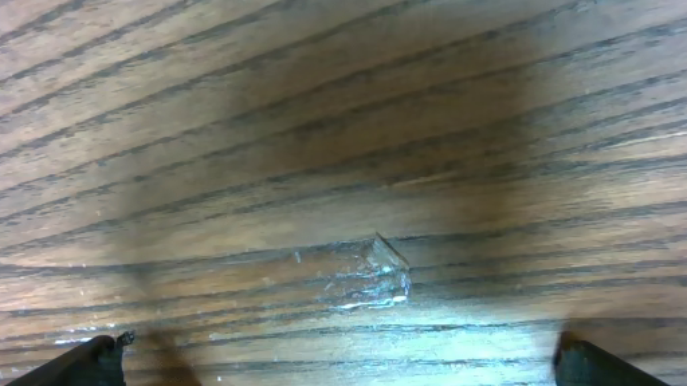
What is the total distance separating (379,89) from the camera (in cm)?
8.4

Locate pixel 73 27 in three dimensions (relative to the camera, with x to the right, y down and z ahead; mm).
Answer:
(-55, -34, 90)

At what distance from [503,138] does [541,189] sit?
0.013m

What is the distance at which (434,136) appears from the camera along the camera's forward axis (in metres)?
0.085

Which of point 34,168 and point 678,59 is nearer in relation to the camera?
point 678,59

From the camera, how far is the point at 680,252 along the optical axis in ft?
0.275

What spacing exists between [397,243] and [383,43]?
0.041m

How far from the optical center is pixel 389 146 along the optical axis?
0.087m

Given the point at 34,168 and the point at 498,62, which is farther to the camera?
the point at 34,168

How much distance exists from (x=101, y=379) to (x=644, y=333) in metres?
0.113

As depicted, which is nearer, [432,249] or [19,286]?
[432,249]

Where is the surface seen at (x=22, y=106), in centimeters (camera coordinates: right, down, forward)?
(-7.2, -1.9, 9.8)

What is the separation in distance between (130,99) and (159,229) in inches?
1.18

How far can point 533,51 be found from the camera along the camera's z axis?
0.077 meters

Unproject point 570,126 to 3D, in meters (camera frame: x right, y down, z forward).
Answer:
(0.042, -0.012, 0.080)

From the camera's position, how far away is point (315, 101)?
0.087m

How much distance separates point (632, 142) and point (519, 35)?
0.095 feet

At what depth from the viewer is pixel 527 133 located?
82mm

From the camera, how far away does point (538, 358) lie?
97mm

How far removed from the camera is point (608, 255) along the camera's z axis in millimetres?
87

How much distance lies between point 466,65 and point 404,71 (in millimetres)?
11
